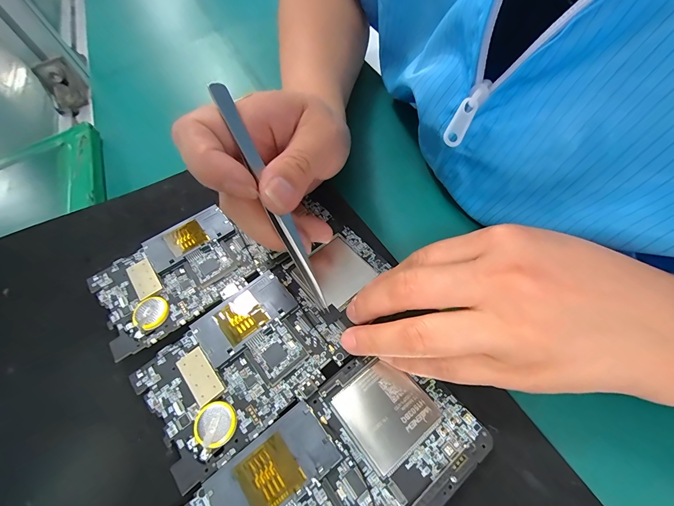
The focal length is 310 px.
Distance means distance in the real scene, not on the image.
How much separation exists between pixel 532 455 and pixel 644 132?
157 millimetres

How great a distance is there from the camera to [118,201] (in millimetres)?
249

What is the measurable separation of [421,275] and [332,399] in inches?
3.19

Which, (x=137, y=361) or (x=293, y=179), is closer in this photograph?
(x=293, y=179)

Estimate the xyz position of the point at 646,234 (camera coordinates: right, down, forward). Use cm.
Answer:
(13.7, -0.8, 13.7)

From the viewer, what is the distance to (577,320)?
0.12 meters

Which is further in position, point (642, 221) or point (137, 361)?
point (137, 361)

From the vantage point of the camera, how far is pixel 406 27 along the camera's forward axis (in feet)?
0.78

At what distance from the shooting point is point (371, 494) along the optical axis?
0.14 m

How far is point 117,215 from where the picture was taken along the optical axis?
0.24 metres

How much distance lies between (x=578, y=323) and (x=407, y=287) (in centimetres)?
6.7

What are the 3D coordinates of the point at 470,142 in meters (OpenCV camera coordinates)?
(0.078, -0.065, 0.182)

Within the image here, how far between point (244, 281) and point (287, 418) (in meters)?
0.09

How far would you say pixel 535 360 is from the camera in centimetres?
12.6

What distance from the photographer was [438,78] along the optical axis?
18.3 centimetres

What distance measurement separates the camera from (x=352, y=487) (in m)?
0.14

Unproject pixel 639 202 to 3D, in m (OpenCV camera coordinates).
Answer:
(0.140, -0.023, 0.144)

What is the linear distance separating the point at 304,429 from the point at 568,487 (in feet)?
0.40

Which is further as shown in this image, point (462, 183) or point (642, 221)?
point (462, 183)

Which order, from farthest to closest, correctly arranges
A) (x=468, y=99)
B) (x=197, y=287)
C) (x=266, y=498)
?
(x=197, y=287) > (x=468, y=99) > (x=266, y=498)

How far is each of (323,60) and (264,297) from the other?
0.19 meters

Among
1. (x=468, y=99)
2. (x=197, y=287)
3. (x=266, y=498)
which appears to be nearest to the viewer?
(x=266, y=498)

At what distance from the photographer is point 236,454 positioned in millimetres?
149
